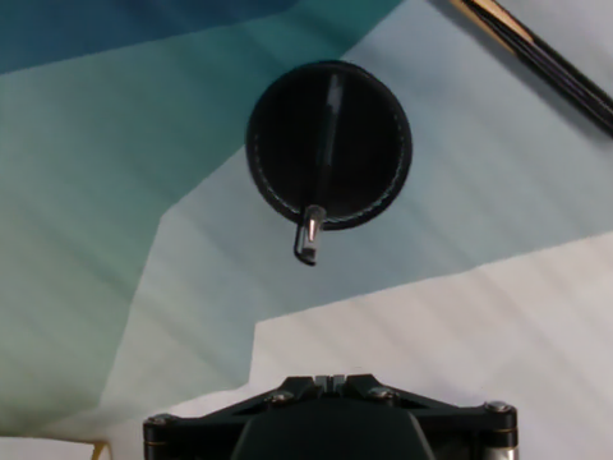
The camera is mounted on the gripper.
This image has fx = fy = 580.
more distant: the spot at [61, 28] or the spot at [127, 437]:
The spot at [127, 437].
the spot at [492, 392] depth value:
46.4 cm.
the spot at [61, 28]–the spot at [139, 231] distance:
14.7 cm.
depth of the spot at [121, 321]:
46.5 cm.
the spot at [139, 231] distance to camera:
43.9 cm.
